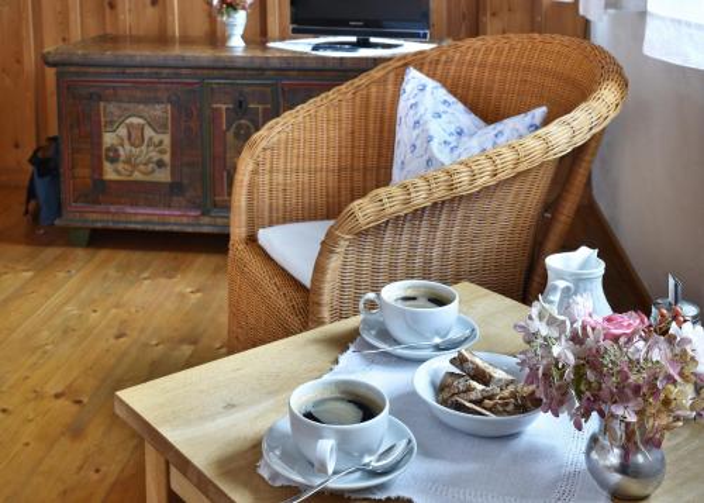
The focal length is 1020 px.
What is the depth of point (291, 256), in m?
2.26
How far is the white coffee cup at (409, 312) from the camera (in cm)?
150.7
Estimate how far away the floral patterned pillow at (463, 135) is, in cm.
237.5
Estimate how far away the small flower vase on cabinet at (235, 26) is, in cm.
376.8
